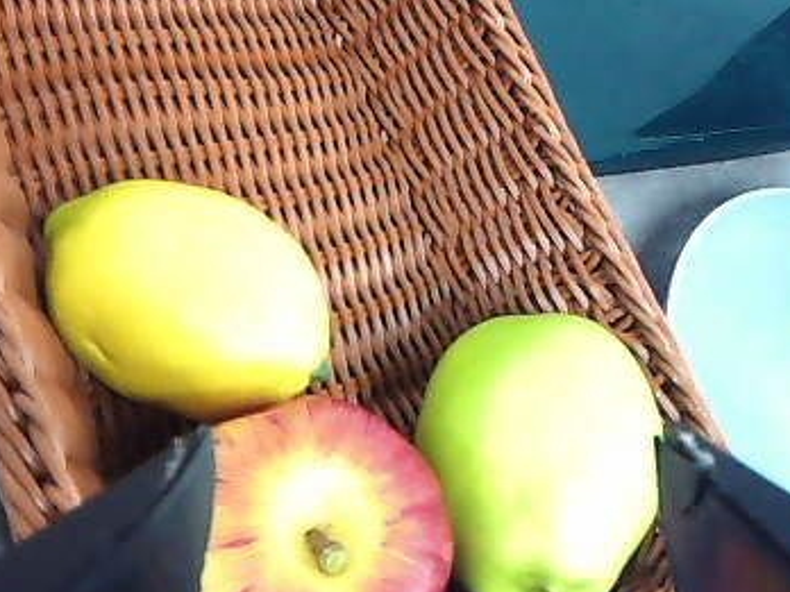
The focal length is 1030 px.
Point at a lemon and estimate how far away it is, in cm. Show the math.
Location: (189, 298)
Opposite edges: (46, 299), (328, 299)
Size in the image = 328 − 46 = 282 px
True size ≈ 7.0 cm
Distance = focal length × true size ÷ size in the image = 1030 × 7.0 ÷ 282 = 25.6 cm
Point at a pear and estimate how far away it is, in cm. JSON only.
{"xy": [548, 452], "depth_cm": 25.7}
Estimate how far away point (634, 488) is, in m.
0.26
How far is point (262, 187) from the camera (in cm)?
33.8
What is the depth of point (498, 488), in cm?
25.2
